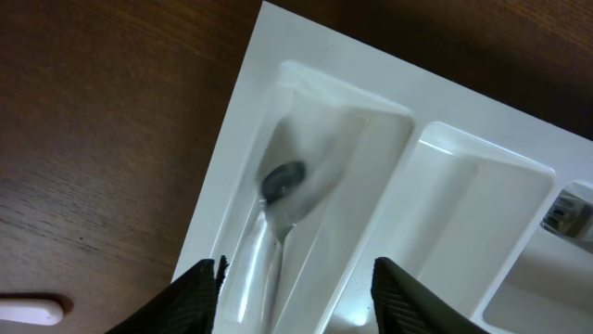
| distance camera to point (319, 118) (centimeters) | 19.6 |
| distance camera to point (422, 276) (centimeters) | 21.8 |
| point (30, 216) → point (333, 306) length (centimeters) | 22.4 |
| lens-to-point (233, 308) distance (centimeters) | 23.1 |
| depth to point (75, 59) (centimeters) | 19.0 |
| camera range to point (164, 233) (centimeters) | 21.7 |
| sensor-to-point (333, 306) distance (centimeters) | 19.2 |
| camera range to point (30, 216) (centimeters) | 21.5 |
